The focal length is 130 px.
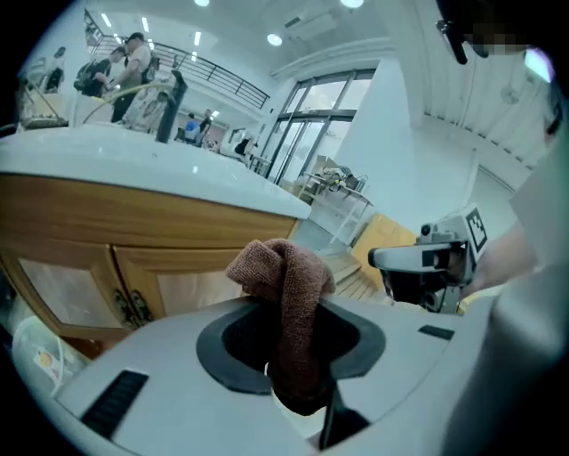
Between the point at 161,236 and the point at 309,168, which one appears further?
the point at 309,168

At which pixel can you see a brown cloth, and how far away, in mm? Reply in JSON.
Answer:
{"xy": [289, 304], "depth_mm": 84}

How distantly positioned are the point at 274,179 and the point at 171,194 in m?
4.262

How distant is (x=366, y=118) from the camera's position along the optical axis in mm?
2013

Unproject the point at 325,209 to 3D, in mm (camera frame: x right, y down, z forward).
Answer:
(689, -302, 2324)

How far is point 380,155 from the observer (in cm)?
188.0

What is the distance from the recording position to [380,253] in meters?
0.139

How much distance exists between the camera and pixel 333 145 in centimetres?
284.3

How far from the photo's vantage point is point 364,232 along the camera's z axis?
1.987m

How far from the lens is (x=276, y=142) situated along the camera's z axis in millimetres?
4161

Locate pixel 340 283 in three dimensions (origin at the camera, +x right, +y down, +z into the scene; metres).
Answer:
(0.580, 0.612, 1.327)

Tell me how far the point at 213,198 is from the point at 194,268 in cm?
11.8

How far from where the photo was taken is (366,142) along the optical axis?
204.4 centimetres

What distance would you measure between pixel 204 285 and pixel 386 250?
29.1cm

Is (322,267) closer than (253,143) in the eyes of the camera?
Yes

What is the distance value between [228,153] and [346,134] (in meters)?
3.639

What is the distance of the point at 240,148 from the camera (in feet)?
13.944

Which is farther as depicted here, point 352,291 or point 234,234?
point 352,291
